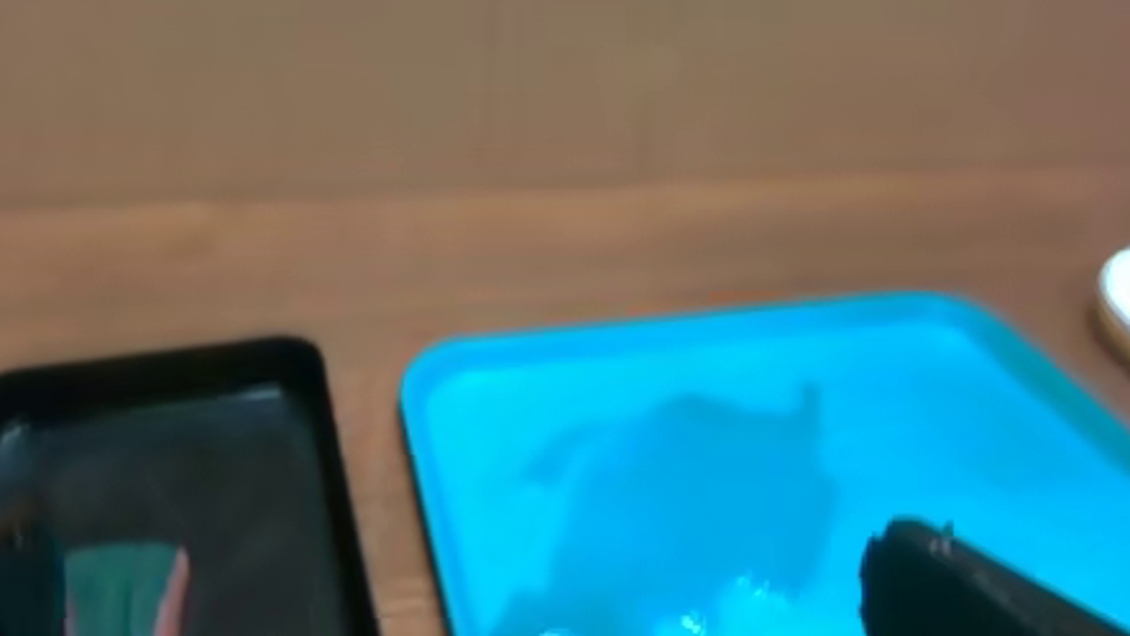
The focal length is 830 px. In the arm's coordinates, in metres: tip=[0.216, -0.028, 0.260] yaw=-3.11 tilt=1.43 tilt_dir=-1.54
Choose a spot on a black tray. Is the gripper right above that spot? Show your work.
Black tray: pixel (144, 415)
Going straight down, the gripper lands: below the image
Gap right in the image ≈ -0.165 m
Gap up in the image ≈ 0.277 m
Image right, in the arm's axes = (cos(yaw), sin(yaw)) = (cos(-3.11), sin(-3.11)) = (-1.000, -0.032)
Image up, in the arm's axes = (-sin(yaw), cos(yaw)) = (0.032, -1.000)
Move = gap right · image right + gap up · image up = -0.165 · (-1.000, -0.032) + 0.277 · (0.032, -1.000) = (0.174, -0.272) m
New position = tip + move = (0.216, -0.028) + (0.174, -0.272) = (0.390, -0.300) m
Distance to move = √(0.174² + (-0.272)²) = 0.323 m
Lined up (within 0.02 m)? 0.323 ≥ 0.02, so no
